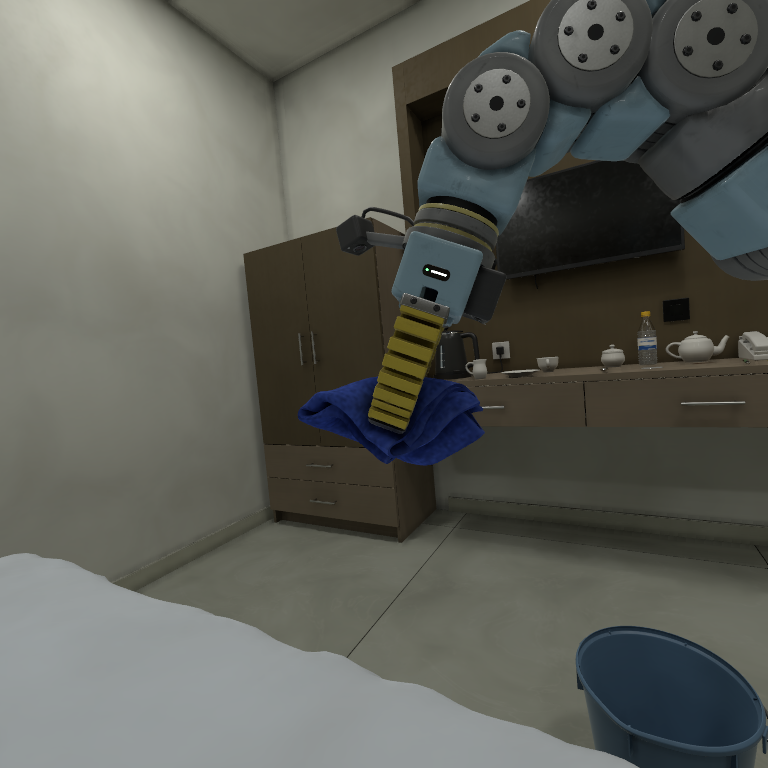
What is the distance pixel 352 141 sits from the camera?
93.26 inches

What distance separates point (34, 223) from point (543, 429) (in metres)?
2.27

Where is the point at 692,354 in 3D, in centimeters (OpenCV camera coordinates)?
(119.2, -11.4, 157.4)

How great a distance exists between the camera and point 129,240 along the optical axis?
1.77 meters

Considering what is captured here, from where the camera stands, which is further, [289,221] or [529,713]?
[289,221]

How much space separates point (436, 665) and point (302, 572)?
772 millimetres

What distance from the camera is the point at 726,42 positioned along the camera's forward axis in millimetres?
240

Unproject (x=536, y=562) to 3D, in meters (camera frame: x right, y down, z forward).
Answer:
(0.621, 0.727, 1.660)

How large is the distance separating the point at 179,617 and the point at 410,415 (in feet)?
1.53

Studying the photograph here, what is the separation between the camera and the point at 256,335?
88.26 inches

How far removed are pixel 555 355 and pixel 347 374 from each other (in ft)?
3.27

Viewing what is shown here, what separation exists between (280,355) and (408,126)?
1309mm

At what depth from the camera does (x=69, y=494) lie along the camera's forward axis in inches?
60.43

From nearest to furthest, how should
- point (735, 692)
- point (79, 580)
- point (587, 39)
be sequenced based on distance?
point (587, 39)
point (79, 580)
point (735, 692)

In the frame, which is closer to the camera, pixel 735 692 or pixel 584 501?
pixel 735 692

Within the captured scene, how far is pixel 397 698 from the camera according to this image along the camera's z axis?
0.38 meters

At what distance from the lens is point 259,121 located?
2.49 metres

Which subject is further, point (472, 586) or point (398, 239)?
point (472, 586)

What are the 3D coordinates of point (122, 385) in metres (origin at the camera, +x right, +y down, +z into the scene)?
(-1.103, 0.006, 1.719)

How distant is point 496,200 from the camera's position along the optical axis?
0.28 m

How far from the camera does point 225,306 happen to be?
2.20 metres

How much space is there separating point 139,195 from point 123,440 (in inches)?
42.71

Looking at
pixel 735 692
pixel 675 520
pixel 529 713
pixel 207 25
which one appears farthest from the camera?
pixel 207 25
